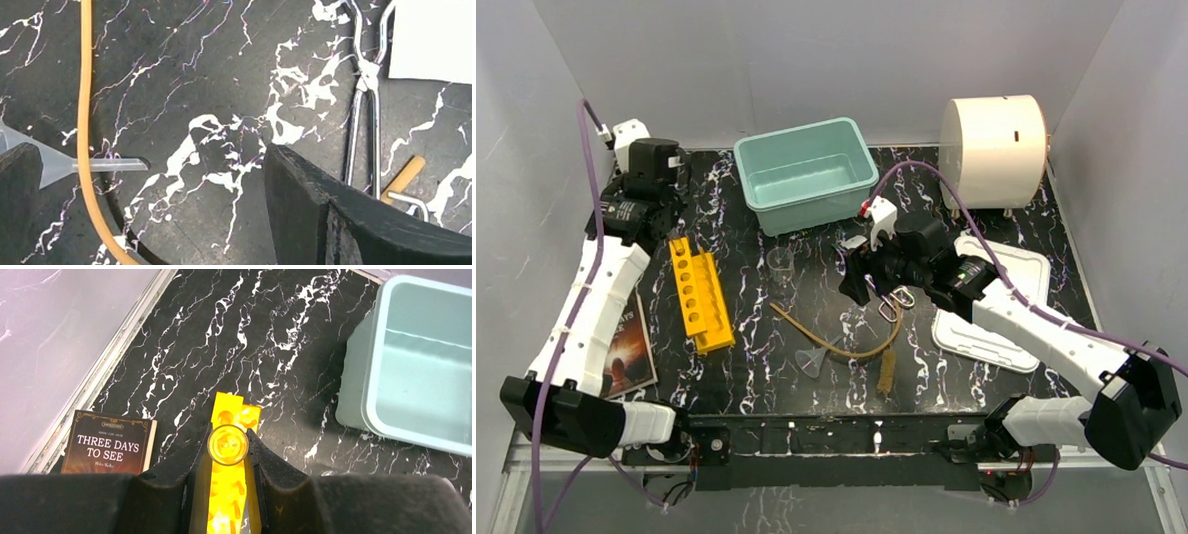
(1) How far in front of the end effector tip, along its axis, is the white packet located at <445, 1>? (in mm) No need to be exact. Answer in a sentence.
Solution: Only counting the approach direction, the white packet located at <445, 1> is forward of the fingertip plane by 140 millimetres.
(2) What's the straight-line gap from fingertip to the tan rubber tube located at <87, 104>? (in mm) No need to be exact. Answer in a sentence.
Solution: The gap from the gripper tips to the tan rubber tube located at <87, 104> is around 183 millimetres.
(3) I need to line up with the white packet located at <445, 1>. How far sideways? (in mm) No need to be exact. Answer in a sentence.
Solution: The lateral shift required before the jaws line up with the white packet located at <445, 1> is 173 millimetres to the right.
